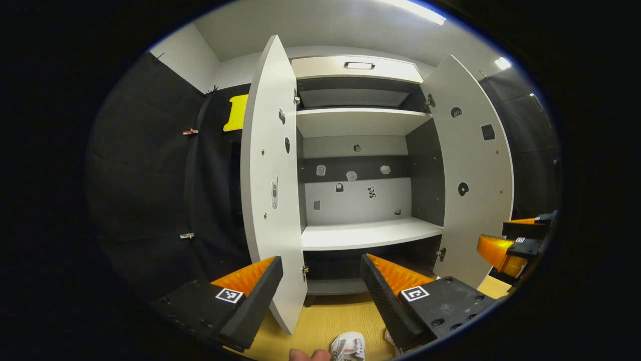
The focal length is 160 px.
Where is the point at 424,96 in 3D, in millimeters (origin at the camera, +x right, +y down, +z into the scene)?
(389, -362, 421)

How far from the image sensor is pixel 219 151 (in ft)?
2.674

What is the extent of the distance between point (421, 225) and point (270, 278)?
0.562 meters

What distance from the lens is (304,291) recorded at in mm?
367

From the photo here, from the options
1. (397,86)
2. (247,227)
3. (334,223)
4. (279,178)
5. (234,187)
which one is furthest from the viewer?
(234,187)

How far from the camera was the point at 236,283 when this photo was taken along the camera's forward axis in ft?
0.281

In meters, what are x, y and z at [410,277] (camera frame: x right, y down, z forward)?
(0.068, 0.081, 0.086)

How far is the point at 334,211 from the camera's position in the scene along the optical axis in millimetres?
679

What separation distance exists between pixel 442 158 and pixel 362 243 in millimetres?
399

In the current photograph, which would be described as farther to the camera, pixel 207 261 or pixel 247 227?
pixel 207 261

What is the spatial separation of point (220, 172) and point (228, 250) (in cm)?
52.9

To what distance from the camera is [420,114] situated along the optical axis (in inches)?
16.92

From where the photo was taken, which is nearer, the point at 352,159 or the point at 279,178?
the point at 279,178

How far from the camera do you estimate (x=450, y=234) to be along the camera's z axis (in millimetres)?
340

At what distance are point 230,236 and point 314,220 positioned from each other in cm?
53.7

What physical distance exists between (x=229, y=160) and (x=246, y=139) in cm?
78.0

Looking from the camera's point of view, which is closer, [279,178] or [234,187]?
[279,178]

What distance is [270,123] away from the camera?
24.7cm

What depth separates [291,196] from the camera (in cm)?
35.9

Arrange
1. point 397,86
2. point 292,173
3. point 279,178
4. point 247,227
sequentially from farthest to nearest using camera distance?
point 397,86 → point 292,173 → point 279,178 → point 247,227

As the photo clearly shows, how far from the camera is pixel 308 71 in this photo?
0.431 meters

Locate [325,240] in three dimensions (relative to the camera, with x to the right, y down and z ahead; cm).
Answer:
(1.5, 20.1, 45.3)

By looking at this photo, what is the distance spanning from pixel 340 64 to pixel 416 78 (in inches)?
11.93
